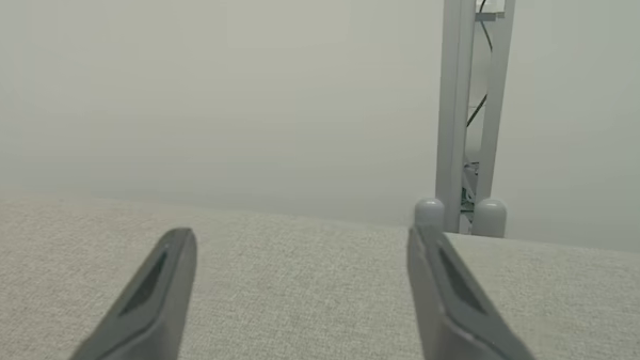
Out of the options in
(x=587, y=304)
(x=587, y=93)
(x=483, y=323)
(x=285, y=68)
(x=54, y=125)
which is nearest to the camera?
(x=483, y=323)

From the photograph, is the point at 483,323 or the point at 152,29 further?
the point at 152,29

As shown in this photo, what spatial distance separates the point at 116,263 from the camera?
379 mm

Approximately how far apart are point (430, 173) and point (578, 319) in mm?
390

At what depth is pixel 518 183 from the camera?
67.7 cm

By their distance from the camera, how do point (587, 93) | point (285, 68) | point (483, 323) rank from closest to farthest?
point (483, 323), point (587, 93), point (285, 68)

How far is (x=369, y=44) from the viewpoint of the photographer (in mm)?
635

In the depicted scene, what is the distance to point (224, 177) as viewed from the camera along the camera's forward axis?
2.509ft

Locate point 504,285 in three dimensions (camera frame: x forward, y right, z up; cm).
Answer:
(34.7, 12.0, -6.9)

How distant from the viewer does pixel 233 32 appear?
0.667 meters

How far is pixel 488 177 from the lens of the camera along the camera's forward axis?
0.685 meters

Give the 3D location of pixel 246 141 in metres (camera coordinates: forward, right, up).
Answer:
(0.729, -0.103, 0.054)

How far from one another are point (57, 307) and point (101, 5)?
0.493 m

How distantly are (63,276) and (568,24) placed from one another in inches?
21.80

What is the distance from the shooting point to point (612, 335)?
300mm

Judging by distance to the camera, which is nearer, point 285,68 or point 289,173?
point 285,68

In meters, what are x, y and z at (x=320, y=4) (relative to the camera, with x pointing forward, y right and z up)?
(0.628, -0.001, 0.207)

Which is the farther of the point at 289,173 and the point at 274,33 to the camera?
the point at 289,173

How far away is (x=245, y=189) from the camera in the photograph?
0.764m

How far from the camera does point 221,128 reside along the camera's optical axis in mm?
730

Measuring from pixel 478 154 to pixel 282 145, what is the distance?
25.6 cm

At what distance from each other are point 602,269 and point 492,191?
0.333m

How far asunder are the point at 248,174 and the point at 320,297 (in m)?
0.437
